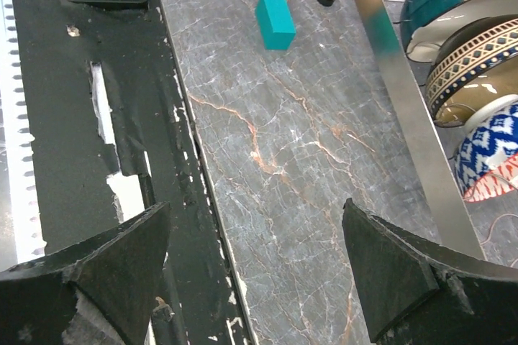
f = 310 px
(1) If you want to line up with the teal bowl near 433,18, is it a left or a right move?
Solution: right
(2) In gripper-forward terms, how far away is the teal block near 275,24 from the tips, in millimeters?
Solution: roughly 217 millimeters
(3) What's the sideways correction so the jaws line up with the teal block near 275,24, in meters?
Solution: 0.016 meters to the right
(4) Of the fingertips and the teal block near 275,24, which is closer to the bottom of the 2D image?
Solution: the fingertips
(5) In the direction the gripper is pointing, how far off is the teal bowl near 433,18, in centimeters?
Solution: roughly 18.4 centimeters
